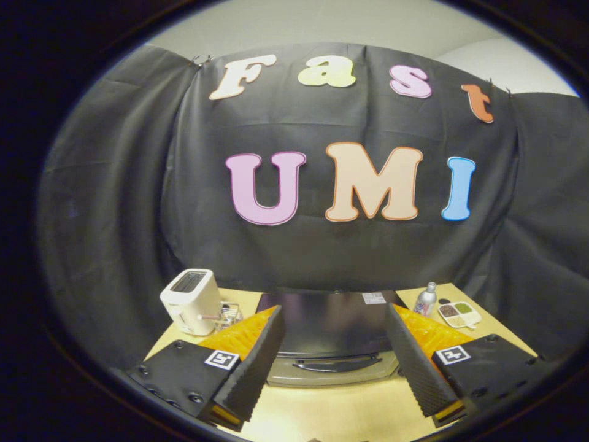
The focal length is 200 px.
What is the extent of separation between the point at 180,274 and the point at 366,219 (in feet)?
2.298

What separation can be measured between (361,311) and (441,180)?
64.0 cm

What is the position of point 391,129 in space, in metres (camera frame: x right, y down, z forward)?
(0.336, -0.397, 0.603)

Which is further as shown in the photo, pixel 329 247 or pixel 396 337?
pixel 329 247

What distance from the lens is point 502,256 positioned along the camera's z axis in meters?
0.567

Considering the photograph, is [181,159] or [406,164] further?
[181,159]

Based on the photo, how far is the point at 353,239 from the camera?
0.713 metres

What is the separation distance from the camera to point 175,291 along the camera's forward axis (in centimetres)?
48.3

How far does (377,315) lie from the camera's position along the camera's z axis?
35.0 centimetres

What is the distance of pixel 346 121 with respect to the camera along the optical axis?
0.624 metres

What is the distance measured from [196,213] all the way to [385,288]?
0.881 metres

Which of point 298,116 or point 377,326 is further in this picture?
point 298,116

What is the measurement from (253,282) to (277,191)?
44.6cm

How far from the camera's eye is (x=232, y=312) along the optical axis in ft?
2.051

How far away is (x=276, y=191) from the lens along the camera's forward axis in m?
0.717

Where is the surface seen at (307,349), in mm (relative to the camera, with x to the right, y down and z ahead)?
(10, 247, 273)

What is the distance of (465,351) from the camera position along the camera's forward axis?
0.043m

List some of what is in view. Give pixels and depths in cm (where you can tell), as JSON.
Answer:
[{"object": "white pop-up toaster", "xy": [191, 301], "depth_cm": 45.1}, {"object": "wooden table", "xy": [331, 411]}, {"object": "small wire rack", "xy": [229, 314]}, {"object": "metal bottle", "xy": [425, 299], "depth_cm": 44.9}, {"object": "toaster oven", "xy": [331, 328], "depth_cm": 32.8}]
